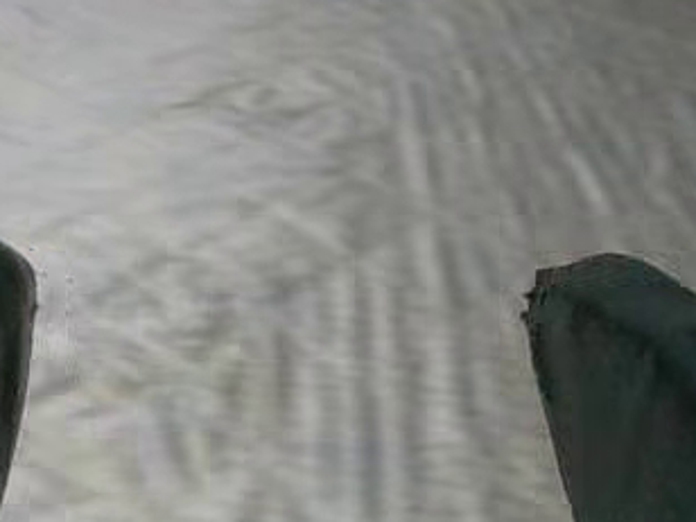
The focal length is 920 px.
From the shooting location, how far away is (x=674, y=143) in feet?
2.926

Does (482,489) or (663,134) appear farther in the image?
(663,134)

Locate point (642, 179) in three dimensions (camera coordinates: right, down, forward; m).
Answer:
(0.250, -0.070, 0.840)

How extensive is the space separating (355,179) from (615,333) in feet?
2.398

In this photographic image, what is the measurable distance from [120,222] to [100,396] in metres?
0.195

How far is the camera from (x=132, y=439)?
0.570m

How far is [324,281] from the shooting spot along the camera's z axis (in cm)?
70.3

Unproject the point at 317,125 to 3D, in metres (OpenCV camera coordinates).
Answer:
(-0.030, -0.129, 0.882)

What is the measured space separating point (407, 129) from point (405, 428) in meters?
0.369

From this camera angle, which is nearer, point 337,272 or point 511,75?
point 337,272

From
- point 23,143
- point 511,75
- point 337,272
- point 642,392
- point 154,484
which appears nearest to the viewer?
point 642,392

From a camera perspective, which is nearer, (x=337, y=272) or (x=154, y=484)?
(x=154, y=484)

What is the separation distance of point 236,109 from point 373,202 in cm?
19.8

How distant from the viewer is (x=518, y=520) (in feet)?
1.794

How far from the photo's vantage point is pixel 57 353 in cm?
62.4

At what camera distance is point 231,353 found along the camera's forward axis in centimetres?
63.6

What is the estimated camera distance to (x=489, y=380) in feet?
2.079

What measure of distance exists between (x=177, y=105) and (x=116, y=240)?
225 millimetres

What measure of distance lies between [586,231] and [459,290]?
135mm

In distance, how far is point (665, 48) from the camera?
1.046 m

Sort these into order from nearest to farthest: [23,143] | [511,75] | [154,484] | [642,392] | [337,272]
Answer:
[642,392]
[154,484]
[337,272]
[23,143]
[511,75]

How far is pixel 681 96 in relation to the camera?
3.162 feet

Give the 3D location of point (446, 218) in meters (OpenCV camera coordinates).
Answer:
(0.078, -0.035, 0.775)
